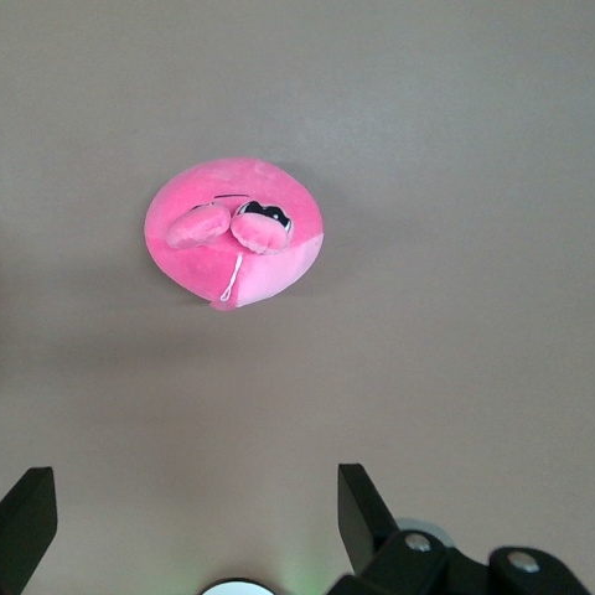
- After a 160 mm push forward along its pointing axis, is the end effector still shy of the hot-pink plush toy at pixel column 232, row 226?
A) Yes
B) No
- A
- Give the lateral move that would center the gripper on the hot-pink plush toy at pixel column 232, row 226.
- Right: 17 mm
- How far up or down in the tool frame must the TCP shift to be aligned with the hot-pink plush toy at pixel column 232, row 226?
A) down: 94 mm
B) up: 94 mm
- B
